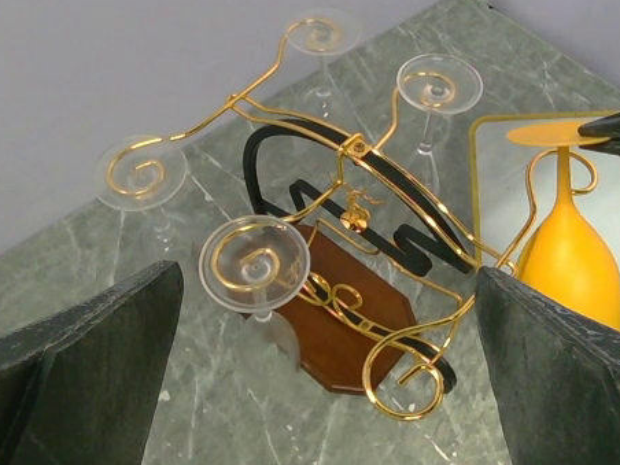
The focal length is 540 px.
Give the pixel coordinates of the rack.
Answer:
(361, 170)

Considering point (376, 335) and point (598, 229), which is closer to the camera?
point (376, 335)

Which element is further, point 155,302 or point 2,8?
point 2,8

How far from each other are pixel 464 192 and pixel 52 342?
66.7 centimetres

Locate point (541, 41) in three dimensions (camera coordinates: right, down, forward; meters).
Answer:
(0.386, -0.318, 0.863)

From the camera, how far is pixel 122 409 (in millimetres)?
113

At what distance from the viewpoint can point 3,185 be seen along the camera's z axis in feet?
1.961

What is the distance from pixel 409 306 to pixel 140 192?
345 mm

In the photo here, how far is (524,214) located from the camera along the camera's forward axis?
59.1cm

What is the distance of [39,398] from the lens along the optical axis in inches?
3.23

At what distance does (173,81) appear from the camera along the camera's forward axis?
2.142 ft

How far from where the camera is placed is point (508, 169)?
587 millimetres

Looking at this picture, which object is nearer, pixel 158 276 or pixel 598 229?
pixel 158 276

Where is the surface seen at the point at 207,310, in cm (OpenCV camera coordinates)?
(-11.6, 8.8, 62.3)

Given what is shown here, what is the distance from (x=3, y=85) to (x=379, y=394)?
0.486m

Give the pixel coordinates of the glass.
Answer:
[569, 253]

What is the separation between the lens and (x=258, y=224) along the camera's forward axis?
0.361 meters

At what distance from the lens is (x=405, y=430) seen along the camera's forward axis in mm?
555

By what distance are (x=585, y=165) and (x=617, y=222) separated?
7.9 centimetres
